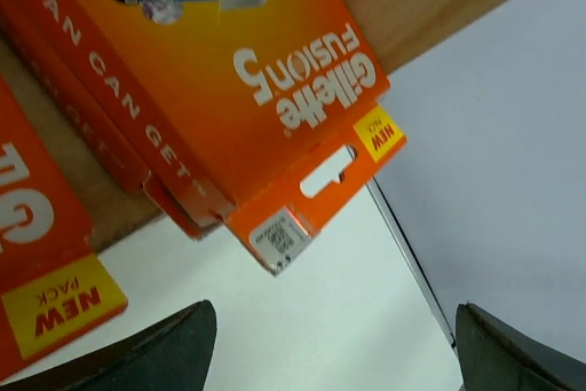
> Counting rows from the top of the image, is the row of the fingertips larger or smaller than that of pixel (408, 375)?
smaller
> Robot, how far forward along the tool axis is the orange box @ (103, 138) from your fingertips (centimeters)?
2.9 cm
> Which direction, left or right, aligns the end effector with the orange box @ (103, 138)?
left
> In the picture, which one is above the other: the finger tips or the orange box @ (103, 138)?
the orange box @ (103, 138)
